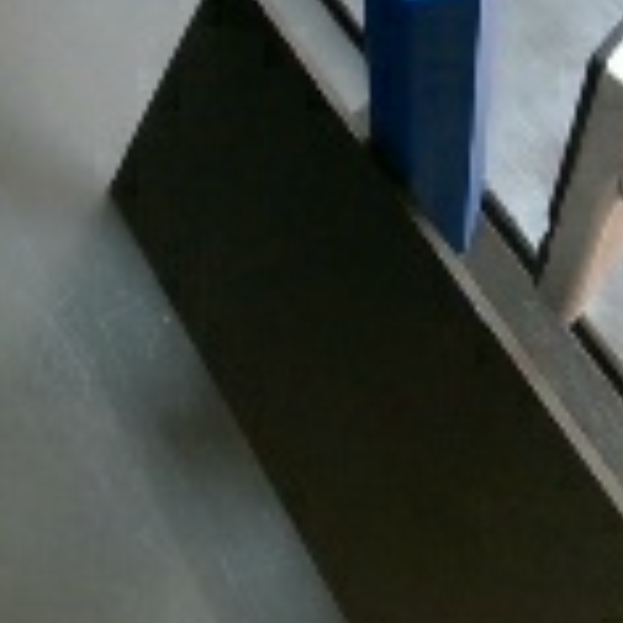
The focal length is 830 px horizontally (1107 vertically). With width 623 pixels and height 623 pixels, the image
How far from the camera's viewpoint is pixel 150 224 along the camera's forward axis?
17.9 cm

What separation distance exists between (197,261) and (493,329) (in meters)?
0.065

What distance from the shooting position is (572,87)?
15.80 inches

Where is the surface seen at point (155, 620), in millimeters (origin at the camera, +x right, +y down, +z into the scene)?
(-23, 34, 125)

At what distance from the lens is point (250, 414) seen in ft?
0.539

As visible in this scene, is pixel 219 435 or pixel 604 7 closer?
pixel 219 435

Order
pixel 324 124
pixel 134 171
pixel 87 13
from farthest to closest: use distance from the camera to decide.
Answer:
1. pixel 87 13
2. pixel 134 171
3. pixel 324 124

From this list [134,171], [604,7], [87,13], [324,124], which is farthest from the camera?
[604,7]

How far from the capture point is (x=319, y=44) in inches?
14.76

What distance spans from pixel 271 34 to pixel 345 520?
71 millimetres

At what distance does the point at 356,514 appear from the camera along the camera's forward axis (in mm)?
151

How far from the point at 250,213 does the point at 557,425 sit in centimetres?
6.7

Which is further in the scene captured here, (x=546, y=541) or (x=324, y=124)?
(x=324, y=124)

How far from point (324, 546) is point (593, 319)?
0.238m

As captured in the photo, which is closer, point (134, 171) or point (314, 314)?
point (314, 314)

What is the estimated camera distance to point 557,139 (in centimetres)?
39.1

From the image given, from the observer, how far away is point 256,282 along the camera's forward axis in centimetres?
16.3

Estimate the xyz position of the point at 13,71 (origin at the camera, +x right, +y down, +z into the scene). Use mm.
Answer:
(-69, -42, 190)

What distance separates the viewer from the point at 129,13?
0.254 metres

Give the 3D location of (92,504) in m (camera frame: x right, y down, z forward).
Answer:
(-0.034, 0.022, 0.130)

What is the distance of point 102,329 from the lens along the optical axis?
15.6 cm

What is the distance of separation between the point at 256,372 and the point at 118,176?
0.163 feet

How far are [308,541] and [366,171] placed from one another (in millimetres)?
53
